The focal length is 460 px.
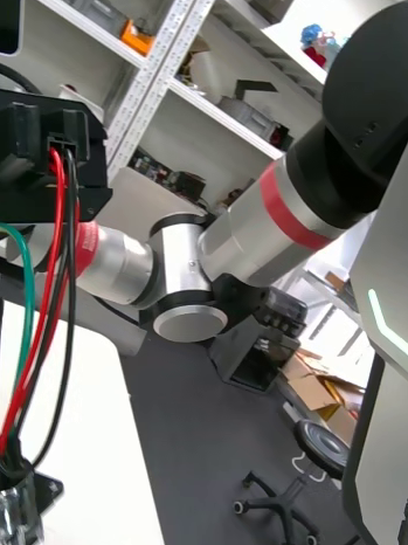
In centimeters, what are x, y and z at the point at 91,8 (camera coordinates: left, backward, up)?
(53.1, -226.3, 124.7)

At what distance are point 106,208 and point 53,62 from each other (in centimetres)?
114.1

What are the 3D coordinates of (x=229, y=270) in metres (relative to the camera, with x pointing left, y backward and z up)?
(-0.025, -0.441, 0.001)

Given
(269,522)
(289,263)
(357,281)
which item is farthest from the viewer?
(269,522)

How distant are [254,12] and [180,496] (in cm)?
224.6

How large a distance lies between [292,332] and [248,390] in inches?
19.68

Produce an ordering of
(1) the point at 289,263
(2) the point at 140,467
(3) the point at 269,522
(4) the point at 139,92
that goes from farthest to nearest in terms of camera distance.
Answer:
1. (4) the point at 139,92
2. (3) the point at 269,522
3. (2) the point at 140,467
4. (1) the point at 289,263

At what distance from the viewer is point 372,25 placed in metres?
0.311

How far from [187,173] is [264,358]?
137.1 centimetres

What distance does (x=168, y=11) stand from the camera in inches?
88.69

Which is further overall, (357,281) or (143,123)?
(143,123)

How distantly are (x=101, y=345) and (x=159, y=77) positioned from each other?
1744mm

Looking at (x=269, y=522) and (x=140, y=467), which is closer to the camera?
(x=140, y=467)

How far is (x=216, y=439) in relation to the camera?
2.408m

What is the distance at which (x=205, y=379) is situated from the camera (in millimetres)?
2936

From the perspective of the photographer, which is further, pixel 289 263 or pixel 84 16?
pixel 84 16

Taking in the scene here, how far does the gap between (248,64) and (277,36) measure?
37.3 centimetres

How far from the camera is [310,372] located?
3101 millimetres

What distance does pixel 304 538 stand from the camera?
2.065 metres

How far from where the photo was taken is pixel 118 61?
8.675 ft

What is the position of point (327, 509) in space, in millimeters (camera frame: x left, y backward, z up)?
(-678, -2395, -1296)

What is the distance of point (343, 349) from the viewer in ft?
11.516

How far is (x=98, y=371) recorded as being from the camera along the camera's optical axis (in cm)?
91.1
